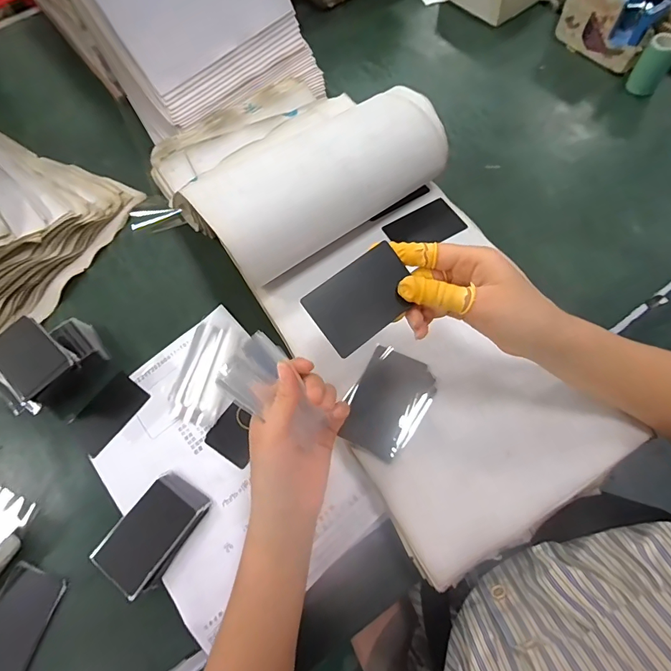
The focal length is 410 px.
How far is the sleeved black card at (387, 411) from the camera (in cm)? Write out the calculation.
Opposite edges: (412, 358), (360, 448)
Actual size ≈ 10.0 cm
Size in the image = √((412 − 360)² + (448 − 358)²) = 104 px
Distance from the camera = focal length × actual size / size in the image = 410 × 10.0 / 104 = 39.4 cm
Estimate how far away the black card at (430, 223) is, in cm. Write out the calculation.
Opposite edges: (390, 240), (452, 209)
Actual size ≈ 8.1 cm
Size in the image = √((452 − 390)² + (240 − 209)²) = 69 px
Distance from the camera = focal length × actual size / size in the image = 410 × 8.1 / 69 = 48.1 cm
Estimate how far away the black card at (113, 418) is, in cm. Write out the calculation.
Opposite edges: (135, 382), (79, 443)
Actual size ≈ 9.1 cm
Size in the image = √((135 − 79)² + (443 − 382)²) = 83 px
Distance from the camera = focal length × actual size / size in the image = 410 × 9.1 / 83 = 45.0 cm
